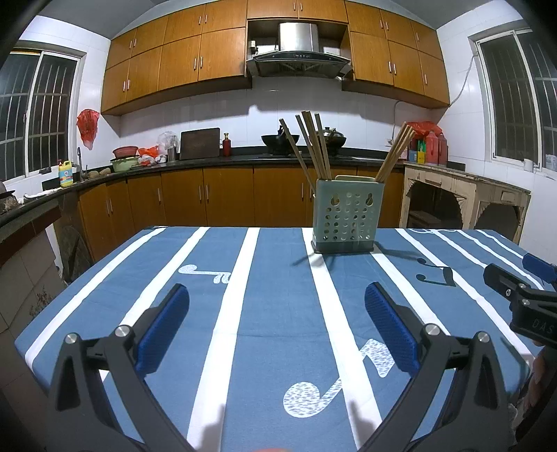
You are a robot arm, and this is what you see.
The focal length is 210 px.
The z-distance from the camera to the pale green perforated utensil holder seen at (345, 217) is 0.389m.
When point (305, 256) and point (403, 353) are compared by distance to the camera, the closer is point (403, 353).
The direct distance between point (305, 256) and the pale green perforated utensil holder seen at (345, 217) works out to 0.106m.
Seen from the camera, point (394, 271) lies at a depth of 0.335m.
